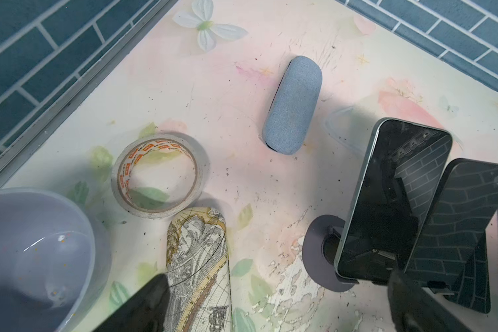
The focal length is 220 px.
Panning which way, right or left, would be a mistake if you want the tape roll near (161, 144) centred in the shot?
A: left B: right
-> B: right
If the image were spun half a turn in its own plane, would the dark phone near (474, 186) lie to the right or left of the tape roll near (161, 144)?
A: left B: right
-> A: left
